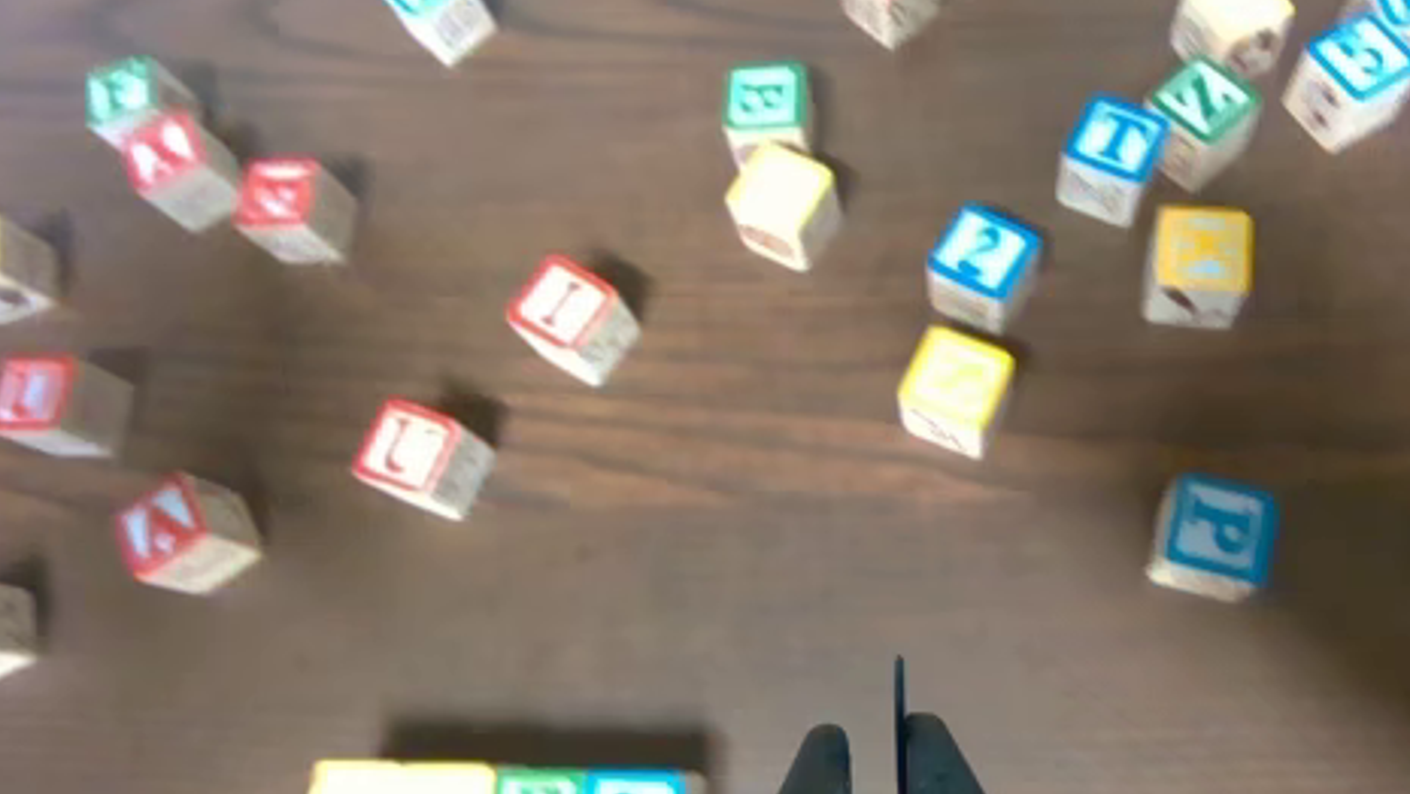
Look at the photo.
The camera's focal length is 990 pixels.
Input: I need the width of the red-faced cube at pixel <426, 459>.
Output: roughly 1.7 inches
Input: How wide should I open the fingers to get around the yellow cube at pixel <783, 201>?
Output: Close to 1.7 inches.
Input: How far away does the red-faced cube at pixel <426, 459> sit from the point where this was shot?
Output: Roughly 13.5 inches from the viewpoint.
